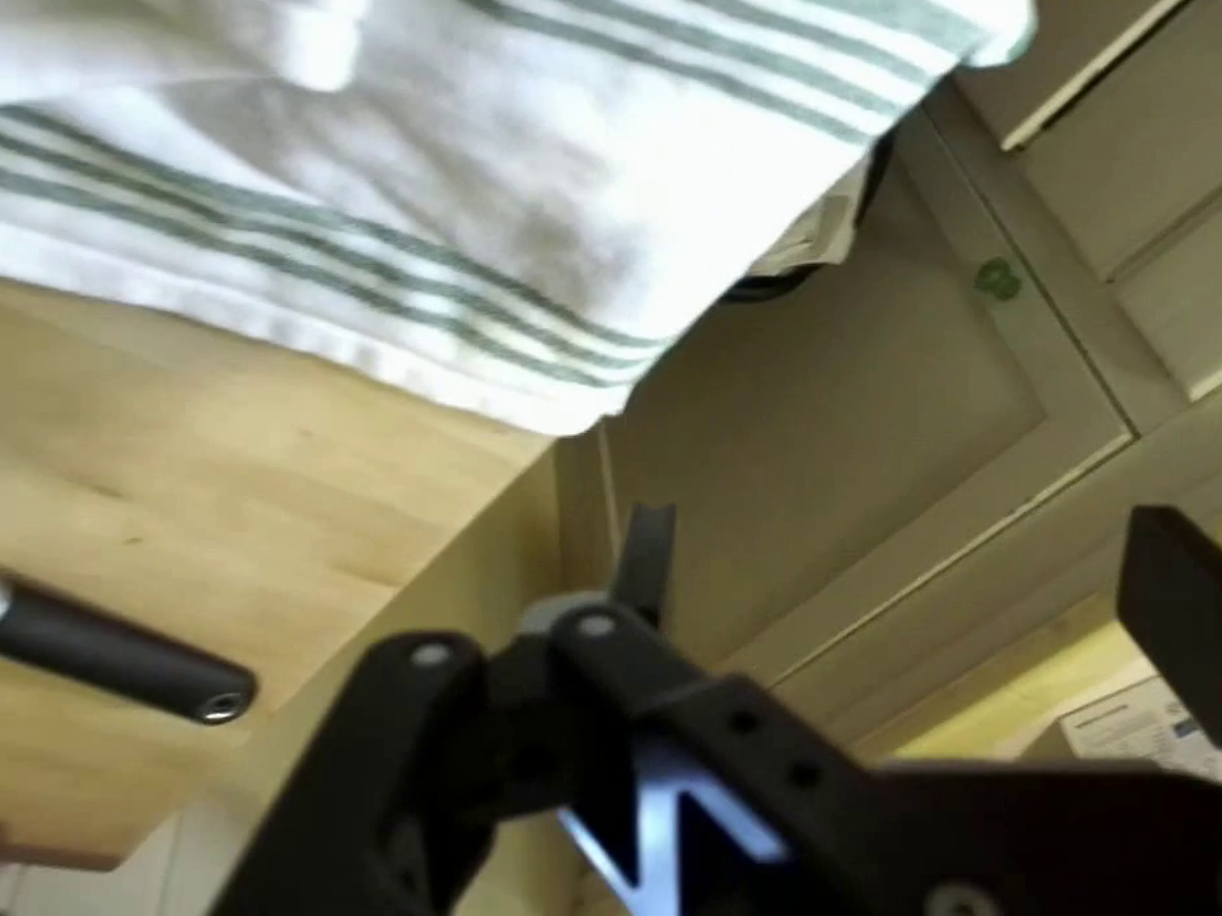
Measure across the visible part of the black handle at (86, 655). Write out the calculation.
Actual size ~ 3.3 cm
Edge pixels: (77, 682), (102, 610)
Size in pixels = sqrt((102 - 77)**2 + (682 - 610)**2) = 76 px
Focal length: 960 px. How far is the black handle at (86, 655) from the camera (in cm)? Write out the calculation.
Depth = focal length * actual size / size in pixels = 960 * 3.3 / 76 = 41.7 cm
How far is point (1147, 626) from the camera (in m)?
0.153
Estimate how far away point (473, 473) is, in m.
0.372
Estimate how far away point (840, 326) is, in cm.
88.1
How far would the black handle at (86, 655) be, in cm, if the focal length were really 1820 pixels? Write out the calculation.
Depth = focal length * actual size / size in pixels = 1820 * 3.3 / 76 = 79.0 cm
